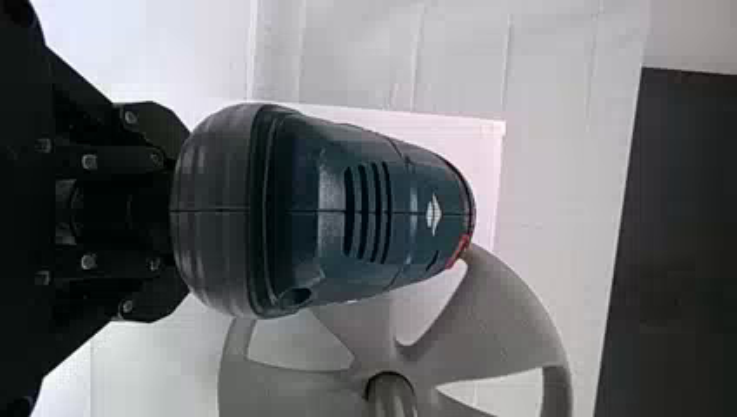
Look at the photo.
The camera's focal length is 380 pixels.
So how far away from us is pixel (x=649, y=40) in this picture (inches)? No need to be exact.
41 in

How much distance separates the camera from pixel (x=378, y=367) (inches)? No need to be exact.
12 in

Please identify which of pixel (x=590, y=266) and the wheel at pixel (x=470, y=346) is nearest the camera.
the wheel at pixel (x=470, y=346)

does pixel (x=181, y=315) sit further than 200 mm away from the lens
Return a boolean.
true

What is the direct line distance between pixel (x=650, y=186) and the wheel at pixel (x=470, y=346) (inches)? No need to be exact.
43 in

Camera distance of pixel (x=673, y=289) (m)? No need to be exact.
1.10 m

